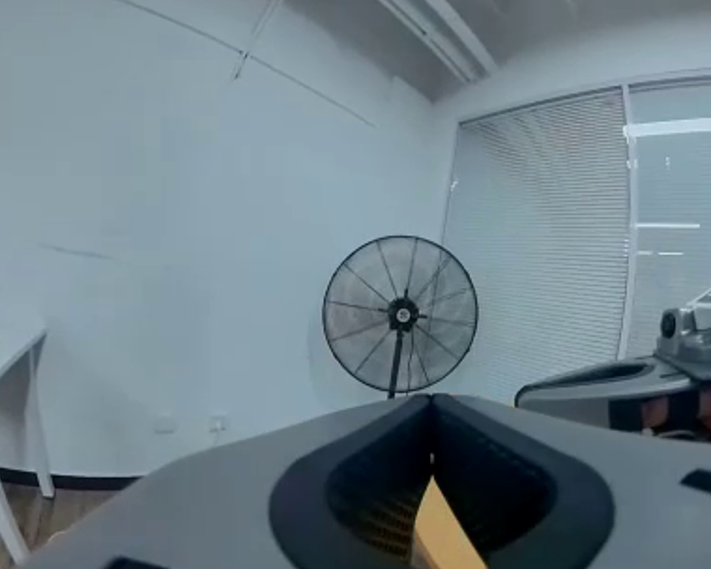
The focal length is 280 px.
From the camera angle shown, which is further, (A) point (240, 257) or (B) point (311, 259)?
(B) point (311, 259)

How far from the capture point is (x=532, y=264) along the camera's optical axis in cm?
127.9

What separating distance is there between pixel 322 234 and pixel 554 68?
70.87 inches

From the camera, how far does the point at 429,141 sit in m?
1.97

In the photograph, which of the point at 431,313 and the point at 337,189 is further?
the point at 337,189

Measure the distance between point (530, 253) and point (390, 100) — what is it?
1.44m

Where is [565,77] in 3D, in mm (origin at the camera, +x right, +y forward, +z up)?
(1189, 1116, 1256)

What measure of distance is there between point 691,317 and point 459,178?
1.85 metres

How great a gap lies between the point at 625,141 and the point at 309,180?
170.4cm

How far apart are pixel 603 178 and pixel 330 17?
6.282 ft

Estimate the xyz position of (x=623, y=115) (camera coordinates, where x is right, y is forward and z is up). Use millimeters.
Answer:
(1312, 860, 870)

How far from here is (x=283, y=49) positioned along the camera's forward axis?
1.32 m

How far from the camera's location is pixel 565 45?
43.13 inches

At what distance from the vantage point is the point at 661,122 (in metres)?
0.71

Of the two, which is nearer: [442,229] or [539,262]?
[539,262]

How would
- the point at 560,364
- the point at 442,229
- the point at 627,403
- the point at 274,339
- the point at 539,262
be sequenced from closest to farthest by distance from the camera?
the point at 627,403, the point at 560,364, the point at 539,262, the point at 274,339, the point at 442,229

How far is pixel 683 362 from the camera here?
0.302 feet

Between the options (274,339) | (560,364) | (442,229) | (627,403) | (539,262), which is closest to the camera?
(627,403)

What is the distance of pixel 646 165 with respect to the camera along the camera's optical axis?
2.604 ft

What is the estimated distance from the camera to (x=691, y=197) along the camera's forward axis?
2.078 feet

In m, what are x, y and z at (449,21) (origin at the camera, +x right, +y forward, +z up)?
(0.470, 1.227, 1.588)

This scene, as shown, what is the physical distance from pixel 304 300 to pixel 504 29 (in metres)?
2.46

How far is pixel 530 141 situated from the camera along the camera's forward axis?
1311 millimetres
